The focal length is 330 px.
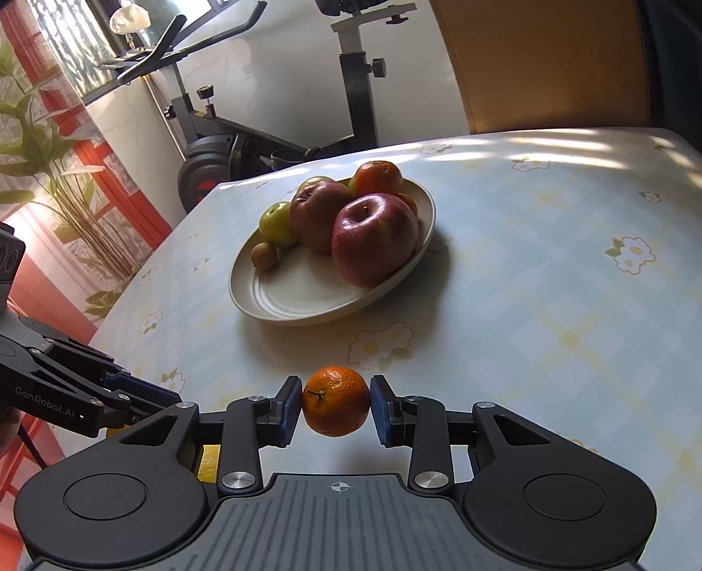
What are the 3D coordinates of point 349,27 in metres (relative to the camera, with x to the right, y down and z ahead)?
(0.028, -0.650, 0.556)

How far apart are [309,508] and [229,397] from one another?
0.687 ft

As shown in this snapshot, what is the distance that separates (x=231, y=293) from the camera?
0.280m

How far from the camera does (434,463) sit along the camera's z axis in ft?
0.203

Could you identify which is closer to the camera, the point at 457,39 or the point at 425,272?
the point at 425,272

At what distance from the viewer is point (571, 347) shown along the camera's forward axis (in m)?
0.158

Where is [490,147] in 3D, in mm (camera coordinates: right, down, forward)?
(188, -196, 337)

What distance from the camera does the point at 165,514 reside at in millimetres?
43

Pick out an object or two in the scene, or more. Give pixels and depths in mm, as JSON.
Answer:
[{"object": "mandarin", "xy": [336, 407], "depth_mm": 129}, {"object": "tablecloth", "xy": [549, 316], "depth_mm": 177}]

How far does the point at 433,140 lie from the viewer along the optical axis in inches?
16.02

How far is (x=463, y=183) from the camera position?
305 millimetres

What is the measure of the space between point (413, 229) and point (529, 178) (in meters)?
0.172

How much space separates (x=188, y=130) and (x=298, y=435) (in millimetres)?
1082

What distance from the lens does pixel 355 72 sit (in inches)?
25.53

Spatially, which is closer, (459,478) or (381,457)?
(459,478)

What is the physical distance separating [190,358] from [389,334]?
192 mm

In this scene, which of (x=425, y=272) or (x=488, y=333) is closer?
(x=488, y=333)

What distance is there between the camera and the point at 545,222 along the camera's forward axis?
8.92 inches
